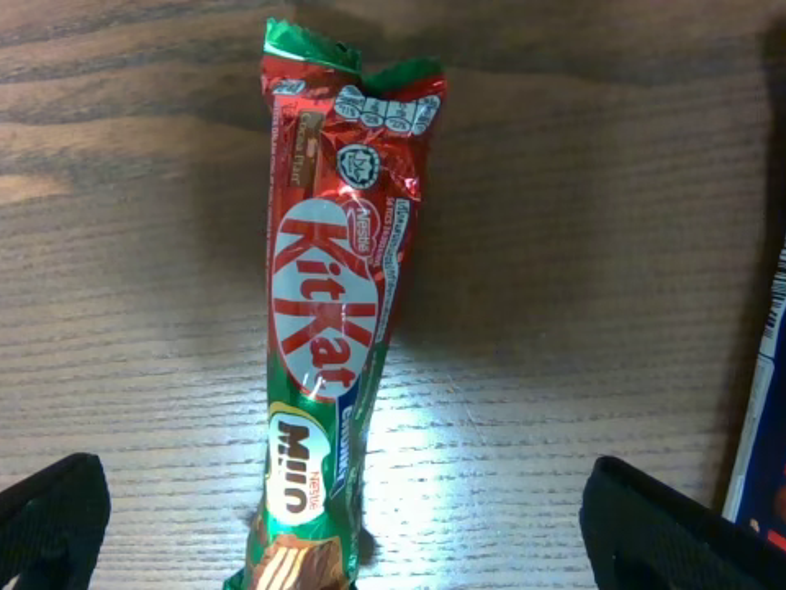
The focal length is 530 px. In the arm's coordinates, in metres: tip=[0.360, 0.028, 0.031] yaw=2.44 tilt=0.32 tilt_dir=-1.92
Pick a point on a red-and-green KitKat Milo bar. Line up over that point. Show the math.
Red-and-green KitKat Milo bar: pixel (352, 128)
Where the gripper would land: (344, 443)
Offset right in the picture ≈ 0.000 m
Offset up in the picture ≈ 0.065 m
Picture right, in the arm's axes = (cos(yaw), sin(yaw)) = (cos(2.44), sin(2.44)) = (-0.764, 0.645)
Picture up, in the arm's axes = (-sin(yaw), cos(yaw)) = (-0.645, -0.764)
Move = offset right × picture right + offset up × picture up = 0.000 × (-0.764, 0.645) + 0.065 × (-0.645, -0.764) = (-0.042, -0.050) m
New position = tip + move = (0.360, 0.028) + (-0.042, -0.050) = (0.318, -0.022) m
Length of the move = √((-0.042)² + (-0.050)²) = 0.065 m
Lined up already (within 0.02 m)? 0.065 ≥ 0.02, so no
